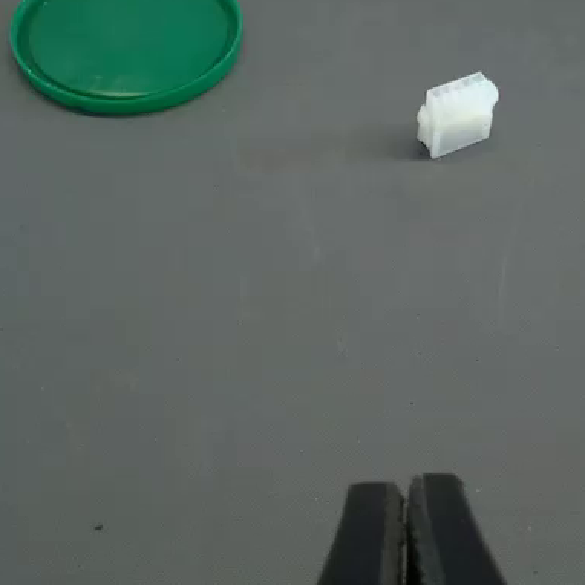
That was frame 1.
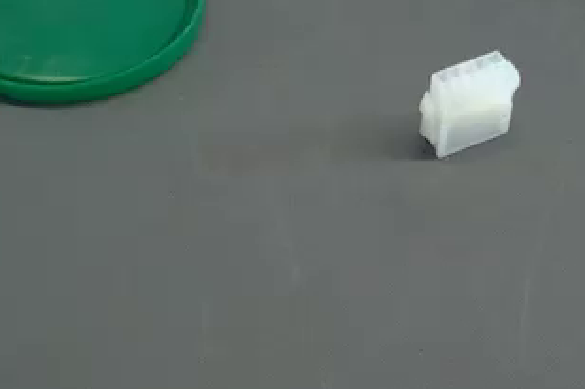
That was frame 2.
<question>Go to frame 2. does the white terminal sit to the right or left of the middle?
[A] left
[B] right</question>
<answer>[B]</answer>
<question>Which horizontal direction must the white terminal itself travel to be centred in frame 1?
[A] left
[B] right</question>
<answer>[A]</answer>
